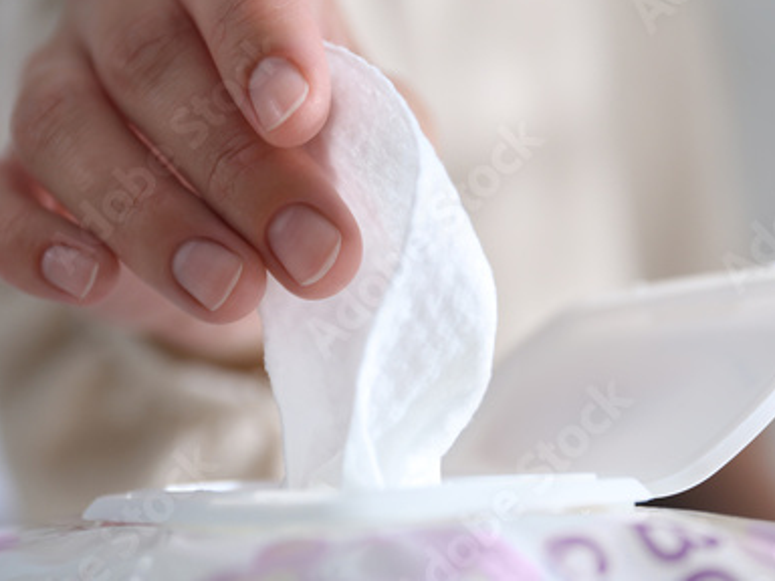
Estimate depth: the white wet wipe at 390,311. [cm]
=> ~28.2 centimetres
